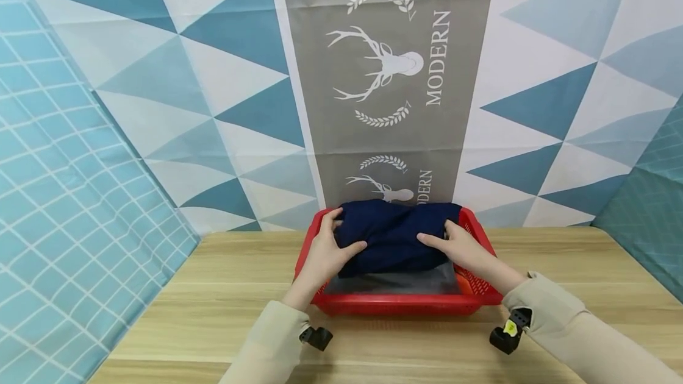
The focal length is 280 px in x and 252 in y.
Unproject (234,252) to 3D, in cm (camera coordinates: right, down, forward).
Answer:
(-26.3, 16.7, 71.3)

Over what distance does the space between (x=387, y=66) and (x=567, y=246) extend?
573 mm

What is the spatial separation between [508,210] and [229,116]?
0.654 meters

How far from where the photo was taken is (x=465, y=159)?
57.0 cm

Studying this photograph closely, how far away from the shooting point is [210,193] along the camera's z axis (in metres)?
0.698

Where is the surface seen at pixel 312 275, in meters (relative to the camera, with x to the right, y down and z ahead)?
(-0.039, 0.127, 0.384)

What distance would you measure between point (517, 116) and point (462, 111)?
0.330 ft

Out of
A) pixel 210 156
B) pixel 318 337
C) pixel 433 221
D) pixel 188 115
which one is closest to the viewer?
pixel 318 337

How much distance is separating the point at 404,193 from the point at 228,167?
1.303 feet

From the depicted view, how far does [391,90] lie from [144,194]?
56.8 cm

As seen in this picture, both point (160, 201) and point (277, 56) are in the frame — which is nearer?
point (277, 56)

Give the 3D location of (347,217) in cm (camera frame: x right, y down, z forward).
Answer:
(1.0, 4.7, 47.5)

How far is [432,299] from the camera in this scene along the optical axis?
457 mm

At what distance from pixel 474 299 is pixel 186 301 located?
0.556 m

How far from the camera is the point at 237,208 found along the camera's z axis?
28.63 inches

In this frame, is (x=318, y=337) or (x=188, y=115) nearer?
(x=318, y=337)

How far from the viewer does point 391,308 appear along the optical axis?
0.473 metres

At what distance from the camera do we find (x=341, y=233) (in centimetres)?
45.7

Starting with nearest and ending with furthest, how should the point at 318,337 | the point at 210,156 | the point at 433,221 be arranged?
the point at 318,337
the point at 433,221
the point at 210,156

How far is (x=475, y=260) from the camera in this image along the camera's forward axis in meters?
0.368

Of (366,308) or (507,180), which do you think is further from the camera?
(507,180)

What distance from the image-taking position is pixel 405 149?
0.567m

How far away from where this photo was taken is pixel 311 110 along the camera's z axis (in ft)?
1.747
